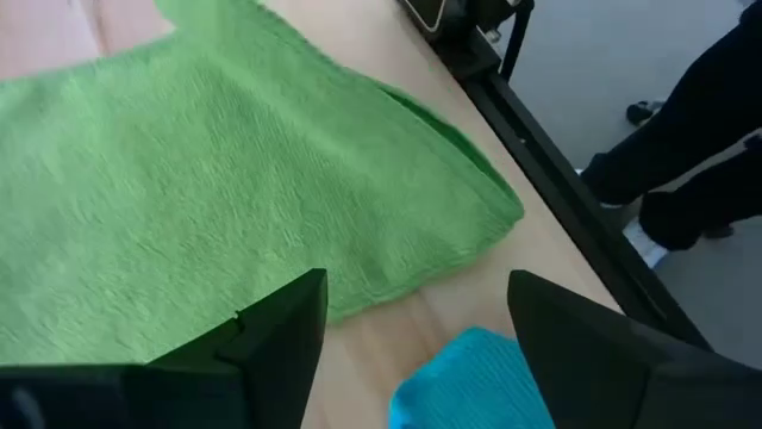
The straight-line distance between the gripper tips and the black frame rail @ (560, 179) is 0.087m.
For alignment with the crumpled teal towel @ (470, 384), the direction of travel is right.
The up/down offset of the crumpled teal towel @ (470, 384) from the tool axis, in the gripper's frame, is 0.035m down.
